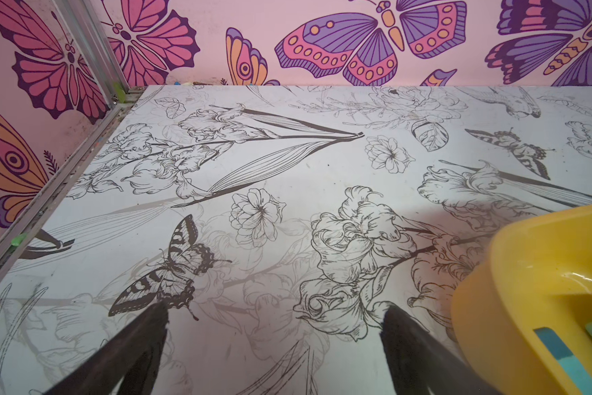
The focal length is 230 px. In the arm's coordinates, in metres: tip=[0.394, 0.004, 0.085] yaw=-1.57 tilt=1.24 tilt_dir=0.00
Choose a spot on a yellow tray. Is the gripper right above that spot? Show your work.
Yellow tray: pixel (538, 284)
Going straight down, the gripper lands at: (280, 357)
Offset right in the picture ≈ 0.202 m
Offset up in the picture ≈ 0.041 m
Picture right, in the arm's axes = (cos(yaw), sin(yaw)) = (cos(-1.57), sin(-1.57)) = (0.001, -1.000)
Picture up, in the arm's axes = (-sin(yaw), cos(yaw)) = (1.000, 0.001)
Move = offset right · picture right + offset up · picture up = 0.202 · (0.001, -1.000) + 0.041 · (1.000, 0.001) = (0.041, -0.202) m
Goal = tip + move = (0.394, 0.004) + (0.041, -0.202) = (0.435, -0.198) m
Length of the move = √(0.041² + (-0.202)²) = 0.206 m
Lined up (within 0.02 m)? 0.206 ≥ 0.02, so no
